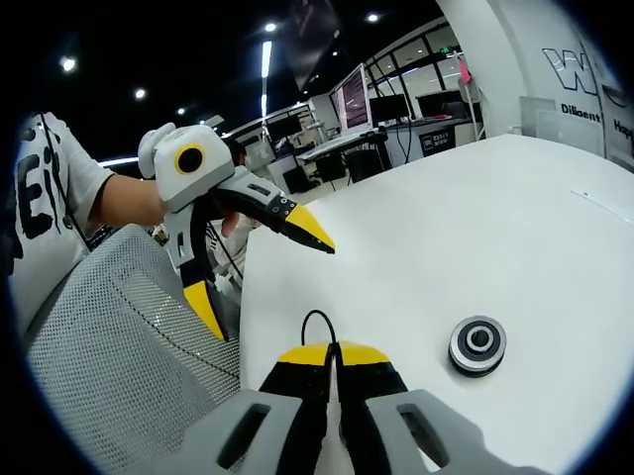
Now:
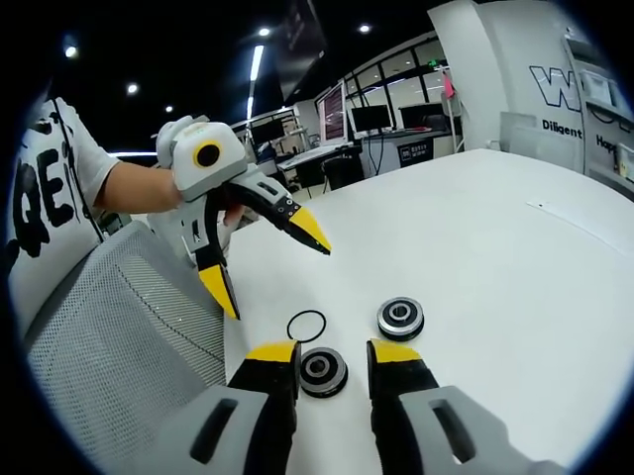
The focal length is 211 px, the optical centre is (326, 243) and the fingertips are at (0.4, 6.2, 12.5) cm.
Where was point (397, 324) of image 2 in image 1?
[475, 356]
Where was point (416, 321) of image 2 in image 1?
[498, 352]
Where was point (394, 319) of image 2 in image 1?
[473, 349]
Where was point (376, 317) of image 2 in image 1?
[448, 344]
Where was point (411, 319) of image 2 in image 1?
[493, 349]
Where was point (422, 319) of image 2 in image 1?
[502, 348]
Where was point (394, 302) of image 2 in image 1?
[472, 324]
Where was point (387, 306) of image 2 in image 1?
[464, 329]
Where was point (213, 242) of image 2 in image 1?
[199, 256]
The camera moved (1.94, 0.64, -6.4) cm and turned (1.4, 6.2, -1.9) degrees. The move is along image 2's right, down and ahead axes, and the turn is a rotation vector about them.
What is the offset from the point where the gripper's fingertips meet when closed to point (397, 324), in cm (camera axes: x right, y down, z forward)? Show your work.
Same point in image 1: (475, 356)
Lens distortion: too large to triangulate
Depth by eye ~ 16.2 cm
Right of the camera ~ 6.1 cm
Down from the camera ~ 6.9 cm
From the fingertips = (right, down, depth) - fingertips = (6.1, 6.9, 16.2) - (0.4, 6.2, 12.5) = (5.7, 0.7, 3.7) cm
Is that point where the fingertips would close? no
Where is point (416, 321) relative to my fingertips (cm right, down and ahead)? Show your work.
Same point in image 1: (498, 352)
Lens distortion: too large to triangulate
Depth by eye ~ 15.6 cm
Right of the camera ~ 7.5 cm
Down from the camera ~ 6.5 cm
From the fingertips = (right, down, depth) - fingertips = (7.5, 6.5, 15.6) - (0.4, 6.2, 12.5) = (7.1, 0.3, 3.1) cm
Is that point where the fingertips would close? no
